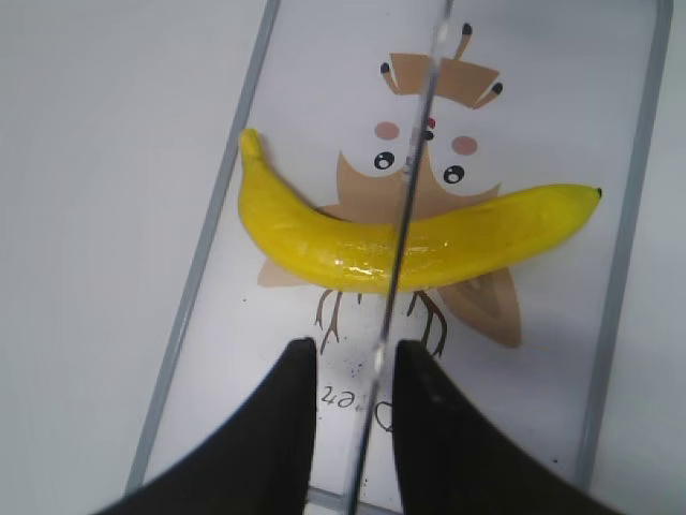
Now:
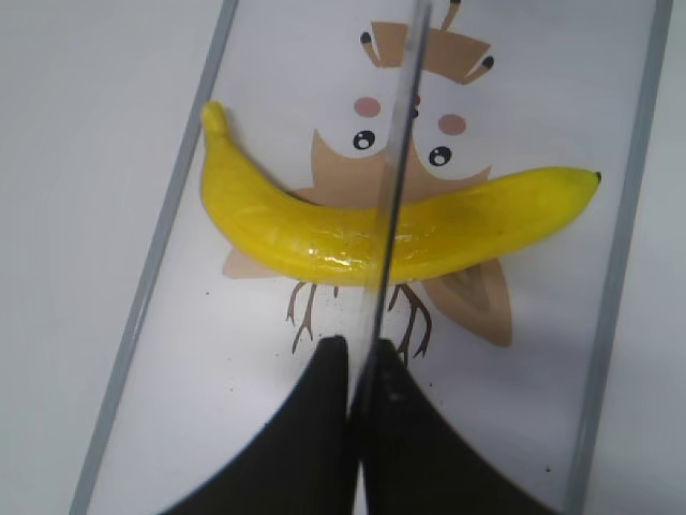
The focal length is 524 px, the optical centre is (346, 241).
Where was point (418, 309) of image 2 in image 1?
[434, 314]
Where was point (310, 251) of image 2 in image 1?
[336, 262]
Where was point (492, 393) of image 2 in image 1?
[503, 390]
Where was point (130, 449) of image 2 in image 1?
[177, 439]
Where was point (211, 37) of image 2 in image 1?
[246, 69]
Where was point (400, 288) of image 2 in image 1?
[418, 294]
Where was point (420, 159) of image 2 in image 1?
[435, 177]
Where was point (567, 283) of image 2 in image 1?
[572, 289]
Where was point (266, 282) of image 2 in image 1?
[297, 290]
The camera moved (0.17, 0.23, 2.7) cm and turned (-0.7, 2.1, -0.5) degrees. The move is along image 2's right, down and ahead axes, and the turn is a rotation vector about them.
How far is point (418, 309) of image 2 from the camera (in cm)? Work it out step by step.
Match in image 1: (434, 314)
Lens distortion: small
With the camera's turn undone = (434, 314) rotated by (0.7, -2.1, 0.5) degrees = (414, 308)
Shift in x = 414 − 418 = -4 px, too small to triangulate
Depth ≈ 24.9 cm
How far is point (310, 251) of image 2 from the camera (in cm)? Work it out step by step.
Match in image 1: (336, 262)
Lens distortion: small
With the camera's turn undone = (336, 262) rotated by (0.7, -2.1, 0.5) degrees = (317, 255)
Shift in x = 317 − 310 = 7 px, too small to triangulate
Depth ≈ 22.1 cm
